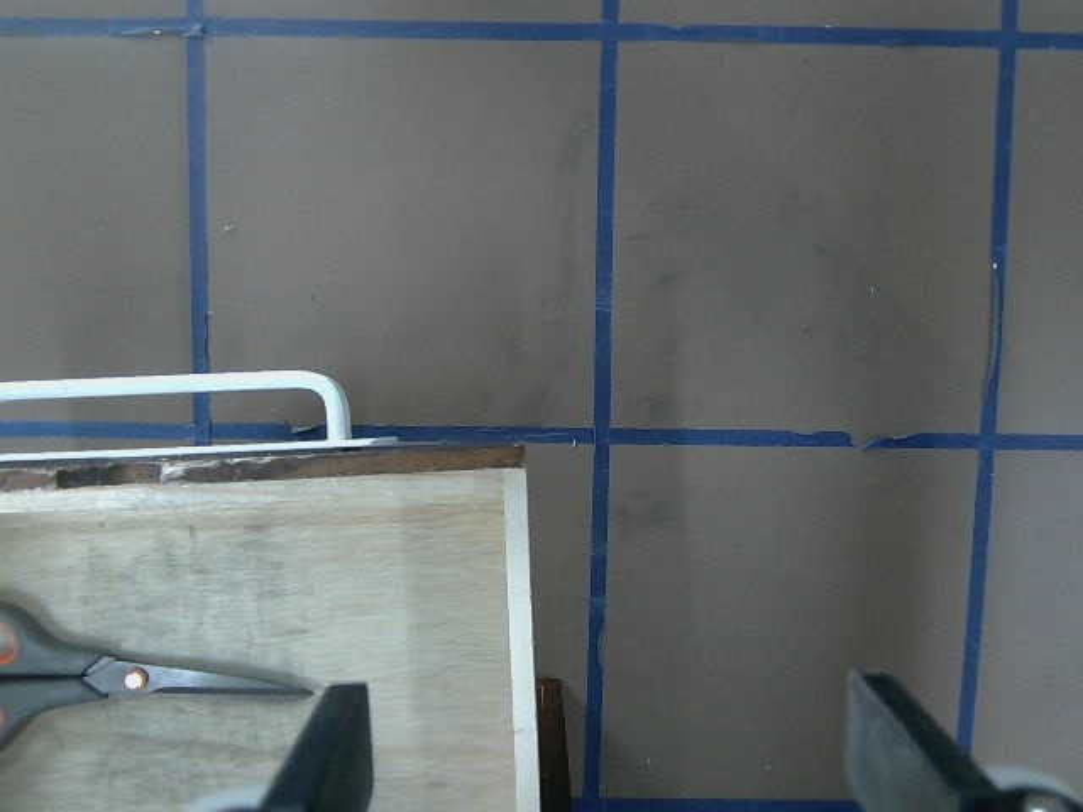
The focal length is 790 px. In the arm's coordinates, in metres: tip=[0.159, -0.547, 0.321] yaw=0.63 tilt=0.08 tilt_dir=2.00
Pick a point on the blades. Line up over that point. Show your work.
Blades: pixel (168, 682)
Where the gripper would land: (562, 489)
Gap right in the image ≈ -0.186 m
Gap up in the image ≈ -0.068 m
Image right, in the arm's axes = (cos(yaw), sin(yaw)) = (cos(0.63), sin(0.63)) = (0.808, 0.589)
Image up, in the arm's axes = (-sin(yaw), cos(yaw)) = (-0.589, 0.808)
Move = gap right * image right + gap up * image up = -0.186 * (0.808, 0.589) + (-0.068) * (-0.589, 0.808) = (-0.110, -0.164) m
New position = tip + move = (0.159, -0.547) + (-0.110, -0.164) = (0.049, -0.711) m
Length of the move = sqrt((-0.110)^2 + (-0.164)^2) = 0.197 m
Lined up already (within 0.02 m)? 0.197 >= 0.02, so no
